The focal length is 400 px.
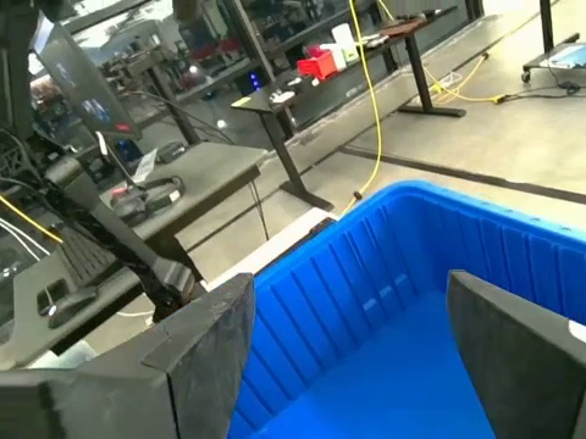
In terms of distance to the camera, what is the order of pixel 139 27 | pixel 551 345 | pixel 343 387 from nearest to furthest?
pixel 551 345
pixel 343 387
pixel 139 27

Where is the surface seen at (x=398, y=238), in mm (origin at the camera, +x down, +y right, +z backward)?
(27, 154, -566)

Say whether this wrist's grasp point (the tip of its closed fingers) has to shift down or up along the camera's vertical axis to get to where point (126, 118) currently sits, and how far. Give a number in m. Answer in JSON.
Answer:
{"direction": "up", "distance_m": 0.265}

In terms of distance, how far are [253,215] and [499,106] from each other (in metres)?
2.125

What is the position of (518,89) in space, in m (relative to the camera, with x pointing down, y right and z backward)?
(-1.048, 1.815, -3.054)

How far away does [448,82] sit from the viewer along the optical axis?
378.1cm

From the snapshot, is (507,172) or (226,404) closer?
(226,404)

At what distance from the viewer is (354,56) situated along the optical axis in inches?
103.18

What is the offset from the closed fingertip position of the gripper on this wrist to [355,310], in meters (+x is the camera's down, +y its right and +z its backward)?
(0.114, 0.075, -0.462)

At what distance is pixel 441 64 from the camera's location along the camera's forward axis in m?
4.261

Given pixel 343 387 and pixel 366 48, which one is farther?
pixel 366 48

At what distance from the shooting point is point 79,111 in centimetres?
128.1

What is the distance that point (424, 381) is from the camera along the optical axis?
0.510m

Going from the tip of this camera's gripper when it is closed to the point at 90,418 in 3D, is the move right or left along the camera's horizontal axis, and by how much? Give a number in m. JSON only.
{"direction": "left", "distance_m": 0.039}

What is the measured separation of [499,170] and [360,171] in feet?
3.442

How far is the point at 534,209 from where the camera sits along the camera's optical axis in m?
1.936

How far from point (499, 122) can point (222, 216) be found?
230.2cm

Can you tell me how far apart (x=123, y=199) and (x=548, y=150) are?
2.351 meters

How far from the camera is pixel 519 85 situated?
3083 millimetres

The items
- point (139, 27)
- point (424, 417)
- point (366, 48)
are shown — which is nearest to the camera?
point (424, 417)

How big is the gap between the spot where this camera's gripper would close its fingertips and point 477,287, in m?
0.032

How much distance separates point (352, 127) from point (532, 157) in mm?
1882

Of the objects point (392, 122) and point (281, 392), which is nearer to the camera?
point (281, 392)

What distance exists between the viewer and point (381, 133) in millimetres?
3498

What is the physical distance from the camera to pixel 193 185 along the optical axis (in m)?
1.138

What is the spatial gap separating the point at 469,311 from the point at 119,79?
1288mm

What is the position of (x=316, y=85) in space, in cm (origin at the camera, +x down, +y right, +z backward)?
(-83.9, 15.3, -247.4)
